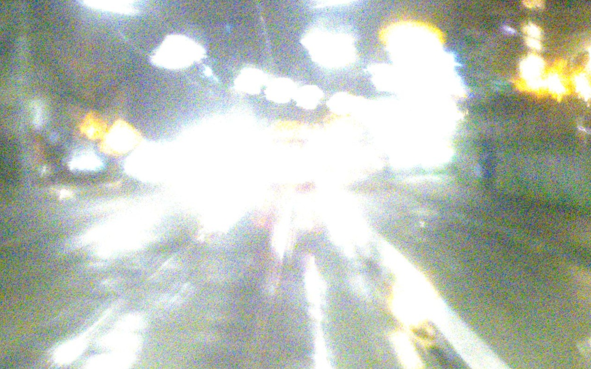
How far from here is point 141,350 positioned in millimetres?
12014

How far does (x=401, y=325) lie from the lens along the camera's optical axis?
13.5 metres

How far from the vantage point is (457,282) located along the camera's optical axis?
1789cm

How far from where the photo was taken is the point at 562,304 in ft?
50.4

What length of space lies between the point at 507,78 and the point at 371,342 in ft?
151

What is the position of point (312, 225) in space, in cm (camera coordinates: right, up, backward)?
(60, -147, -5805)

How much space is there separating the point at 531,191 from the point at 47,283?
95.3 ft

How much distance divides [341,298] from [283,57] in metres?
44.9

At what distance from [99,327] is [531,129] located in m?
34.3

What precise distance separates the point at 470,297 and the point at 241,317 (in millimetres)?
3153

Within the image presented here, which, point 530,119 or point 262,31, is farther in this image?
point 262,31

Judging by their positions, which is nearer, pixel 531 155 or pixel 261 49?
pixel 531 155

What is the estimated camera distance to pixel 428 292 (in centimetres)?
1626

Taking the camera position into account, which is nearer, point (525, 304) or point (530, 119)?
point (525, 304)

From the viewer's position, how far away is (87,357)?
11801mm

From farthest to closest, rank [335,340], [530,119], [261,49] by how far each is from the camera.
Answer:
[261,49] > [530,119] > [335,340]

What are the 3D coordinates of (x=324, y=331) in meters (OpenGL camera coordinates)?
(0.24, -1.19, -13.15)

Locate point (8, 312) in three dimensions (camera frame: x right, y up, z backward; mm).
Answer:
(-2503, -1112, -14093)

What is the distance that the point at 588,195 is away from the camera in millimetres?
36411

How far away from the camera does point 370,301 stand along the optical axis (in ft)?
51.6

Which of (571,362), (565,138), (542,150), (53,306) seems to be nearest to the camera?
(571,362)

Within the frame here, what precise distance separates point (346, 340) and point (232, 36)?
48.7 metres

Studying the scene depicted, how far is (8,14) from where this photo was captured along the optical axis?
4337cm
